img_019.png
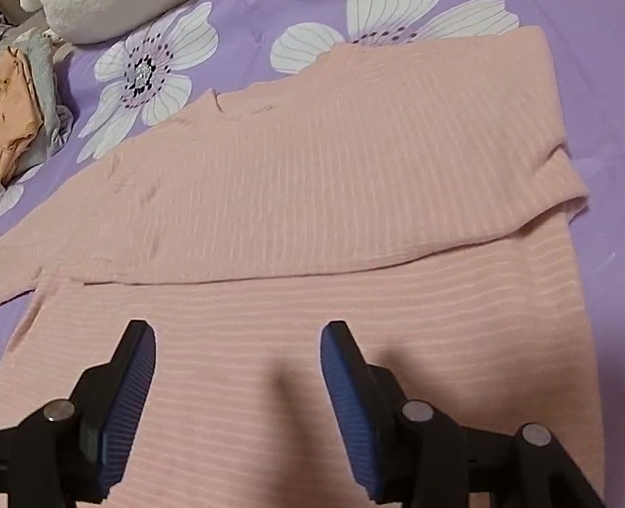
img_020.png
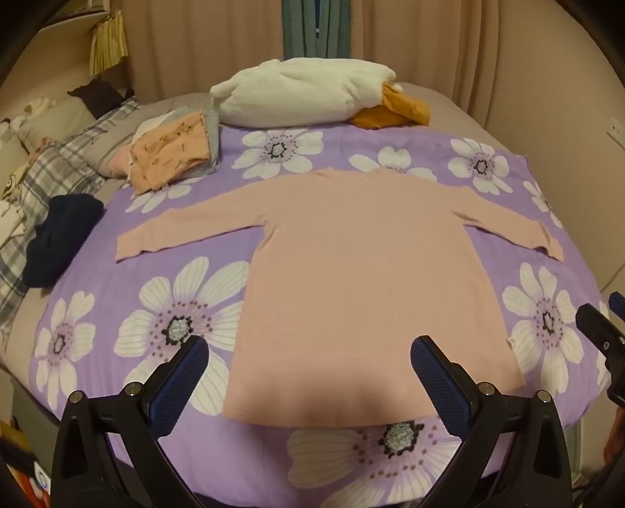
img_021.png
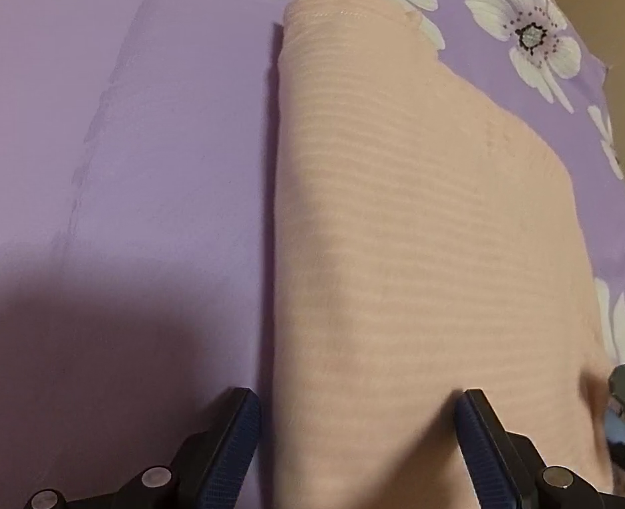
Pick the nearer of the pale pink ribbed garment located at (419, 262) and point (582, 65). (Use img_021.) pale pink ribbed garment located at (419, 262)
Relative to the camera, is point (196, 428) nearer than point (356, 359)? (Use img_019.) No.
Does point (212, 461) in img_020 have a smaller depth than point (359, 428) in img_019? No.
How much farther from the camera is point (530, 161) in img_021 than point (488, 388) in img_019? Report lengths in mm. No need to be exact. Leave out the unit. 83
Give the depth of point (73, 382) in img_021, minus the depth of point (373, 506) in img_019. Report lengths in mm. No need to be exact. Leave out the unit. -39
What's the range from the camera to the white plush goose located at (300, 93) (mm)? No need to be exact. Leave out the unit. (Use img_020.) 487
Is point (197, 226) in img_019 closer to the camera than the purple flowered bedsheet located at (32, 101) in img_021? No.
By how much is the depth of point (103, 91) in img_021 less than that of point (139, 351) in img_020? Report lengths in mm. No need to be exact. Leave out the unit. 137
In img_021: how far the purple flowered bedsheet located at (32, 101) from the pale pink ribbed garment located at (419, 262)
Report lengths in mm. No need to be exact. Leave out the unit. 144
